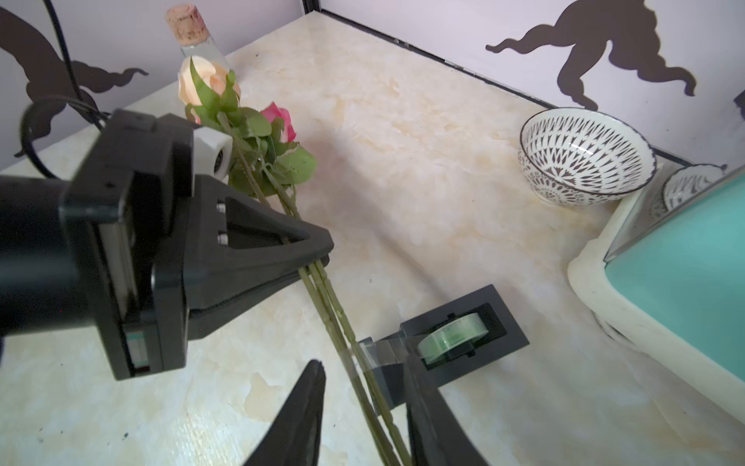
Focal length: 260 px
Along where the gripper points, the separation between its tips and the patterned bowl seen at <586, 157> is 0.24 meters.
The side-to-side move that centers the gripper on the patterned bowl seen at <586, 157> is 0.25 meters to the right.
On the wrist cam picture, the patterned bowl seen at <586, 157> is away from where the fingers aim, vertically, by 0.02 meters up.
